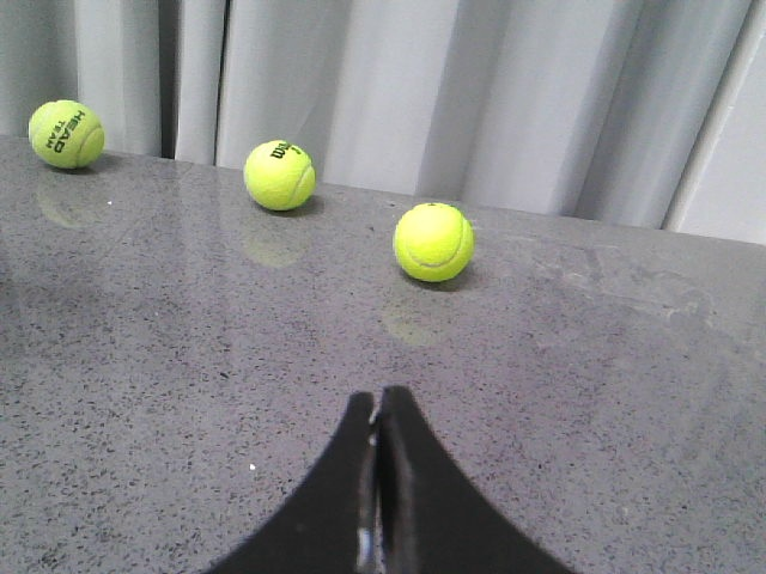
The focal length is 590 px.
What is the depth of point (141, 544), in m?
0.254
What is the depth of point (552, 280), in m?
0.539
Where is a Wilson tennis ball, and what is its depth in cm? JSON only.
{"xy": [65, 128], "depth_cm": 56.6}
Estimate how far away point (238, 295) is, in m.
0.438
